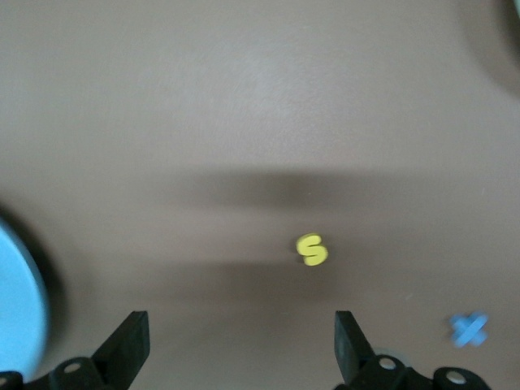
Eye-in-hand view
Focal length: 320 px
Along where the gripper points, the separation between its tips and the blue plate at pixel [24, 306] is 3.7 inches.
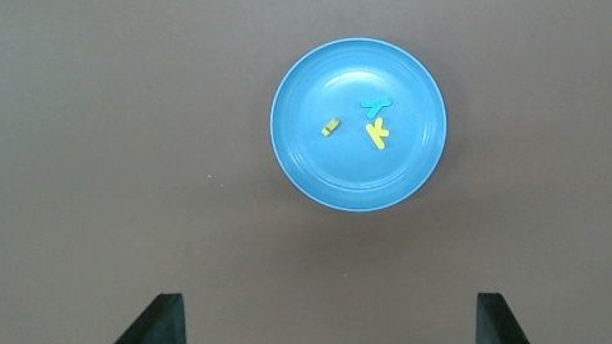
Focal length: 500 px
Along where the gripper points, the separation between its tips and the blue plate at pixel [347, 80] is 16.1 inches.
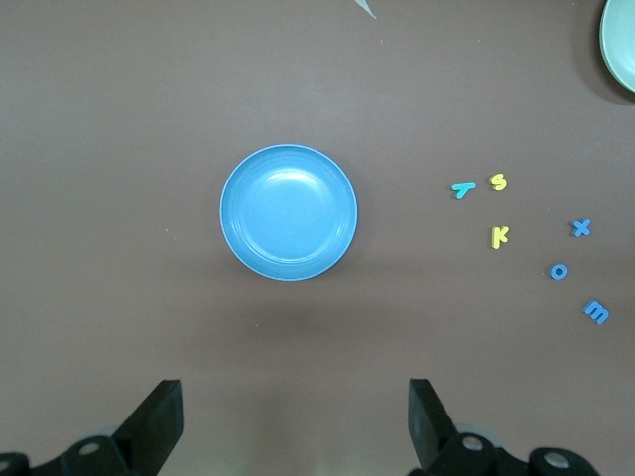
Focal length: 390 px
Along where the gripper points, the separation between its tips and the blue plate at pixel [288, 200] is 16.2 inches.
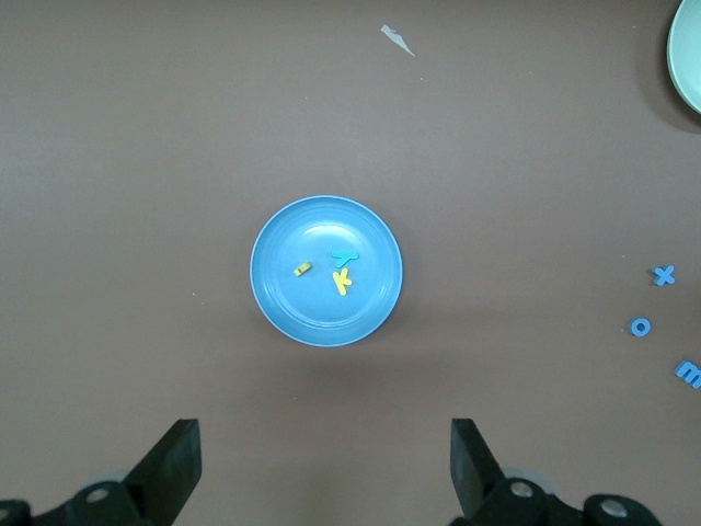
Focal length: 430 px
Along where the gripper points, the separation between its tips and the blue plate at pixel [318, 227] is 15.9 inches.
